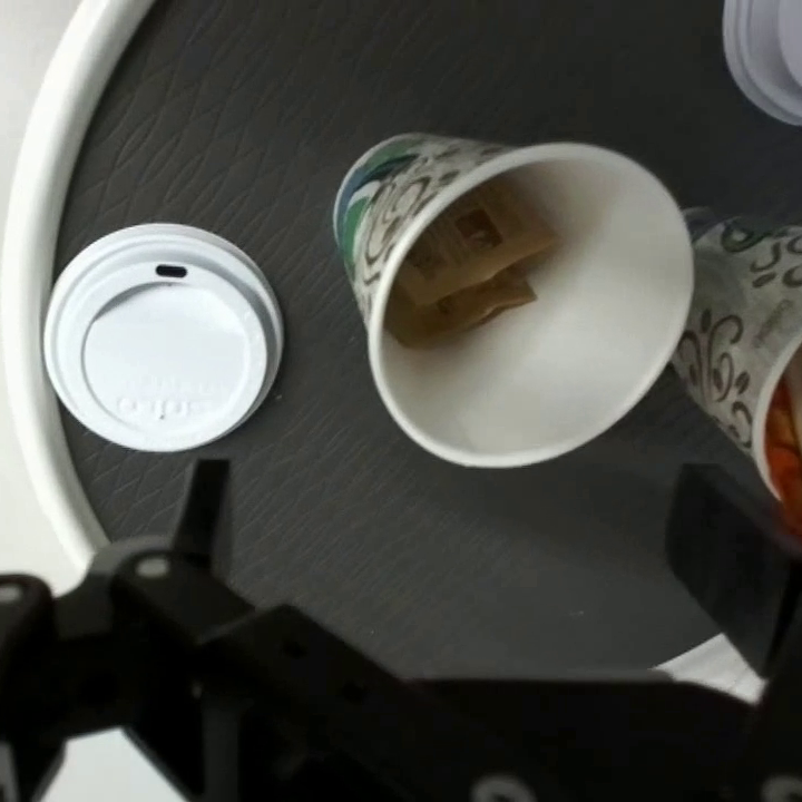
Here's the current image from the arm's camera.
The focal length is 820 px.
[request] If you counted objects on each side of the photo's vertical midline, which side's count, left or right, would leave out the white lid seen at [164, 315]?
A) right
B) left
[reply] A) right
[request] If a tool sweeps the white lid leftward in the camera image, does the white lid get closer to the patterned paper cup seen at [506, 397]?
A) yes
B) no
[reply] B) no
